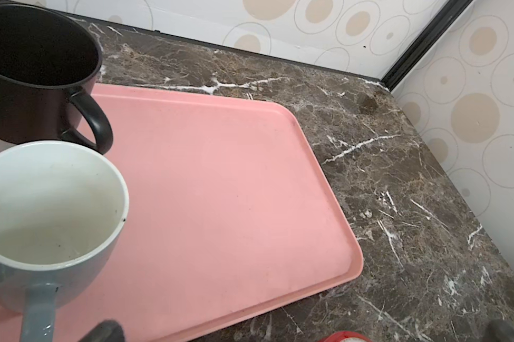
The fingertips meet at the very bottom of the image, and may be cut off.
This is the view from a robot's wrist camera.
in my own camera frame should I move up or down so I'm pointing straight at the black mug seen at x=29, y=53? up
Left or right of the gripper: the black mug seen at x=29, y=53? left
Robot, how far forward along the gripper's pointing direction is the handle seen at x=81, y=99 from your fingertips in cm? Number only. 19.2
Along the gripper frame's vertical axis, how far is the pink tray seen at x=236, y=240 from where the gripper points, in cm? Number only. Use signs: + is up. -17.2
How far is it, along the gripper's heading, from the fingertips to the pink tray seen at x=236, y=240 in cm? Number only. 22.9
